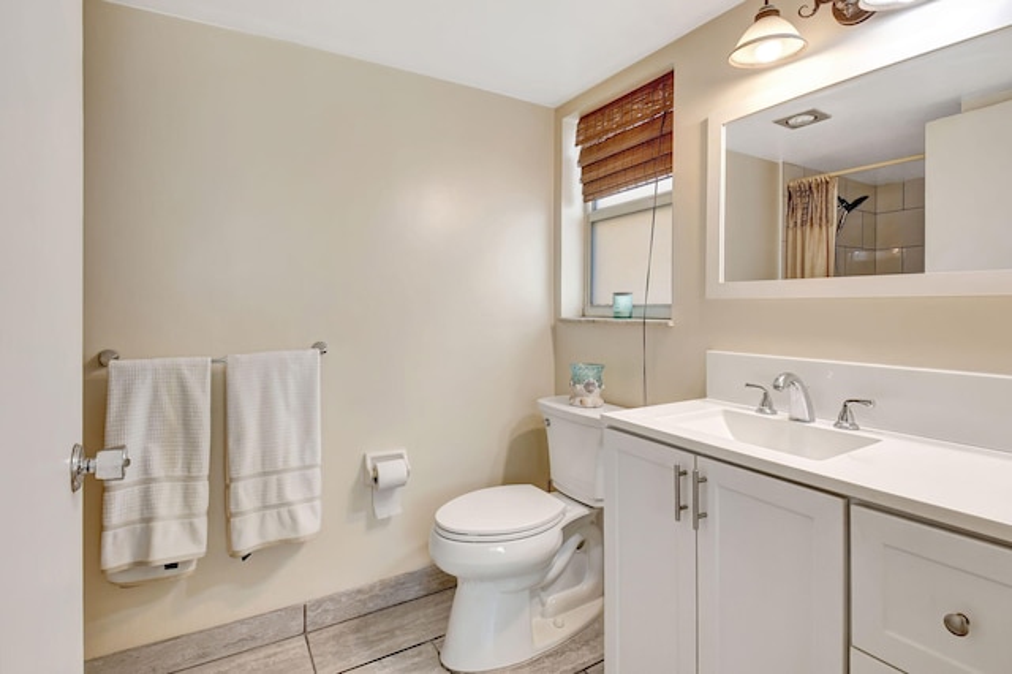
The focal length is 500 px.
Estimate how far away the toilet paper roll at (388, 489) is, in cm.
192.8
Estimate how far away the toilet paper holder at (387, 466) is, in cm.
195.1
